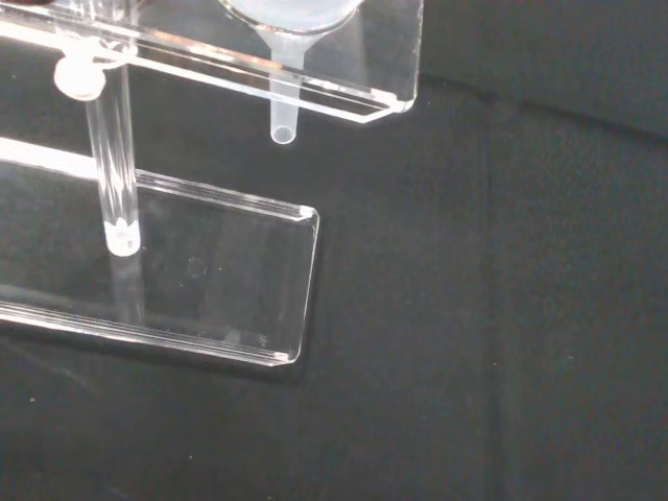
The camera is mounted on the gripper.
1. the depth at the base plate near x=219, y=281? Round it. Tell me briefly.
Estimated at 34 centimeters.
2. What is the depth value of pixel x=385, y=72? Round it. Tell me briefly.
18 centimeters or so.
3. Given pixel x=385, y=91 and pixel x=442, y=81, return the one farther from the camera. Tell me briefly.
Pixel x=442, y=81 is more distant.
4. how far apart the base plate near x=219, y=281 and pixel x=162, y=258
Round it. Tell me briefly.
Looks like 3 centimeters.
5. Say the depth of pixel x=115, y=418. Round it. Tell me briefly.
I'd estimate 29 centimeters.
